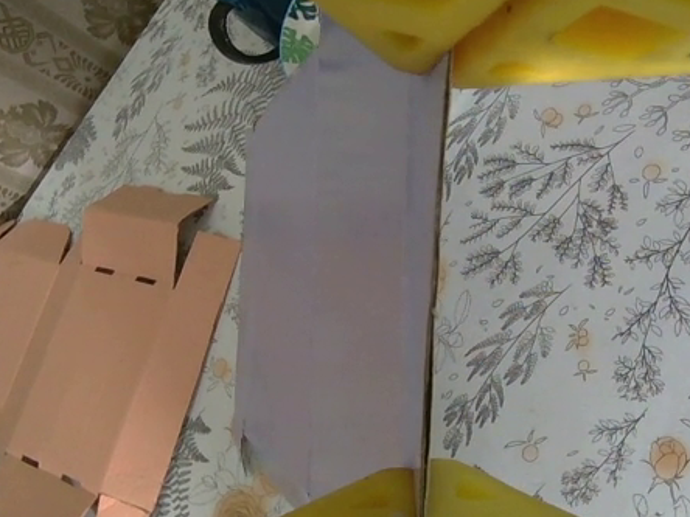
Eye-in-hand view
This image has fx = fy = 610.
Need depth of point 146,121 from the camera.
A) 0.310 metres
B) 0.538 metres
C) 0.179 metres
B
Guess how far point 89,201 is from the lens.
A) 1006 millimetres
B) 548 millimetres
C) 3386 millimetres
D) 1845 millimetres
B
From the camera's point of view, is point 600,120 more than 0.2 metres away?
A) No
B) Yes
B
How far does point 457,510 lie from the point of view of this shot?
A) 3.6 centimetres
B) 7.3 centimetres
B
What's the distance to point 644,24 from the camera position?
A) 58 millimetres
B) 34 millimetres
A
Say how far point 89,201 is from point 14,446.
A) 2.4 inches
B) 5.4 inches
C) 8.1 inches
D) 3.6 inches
C
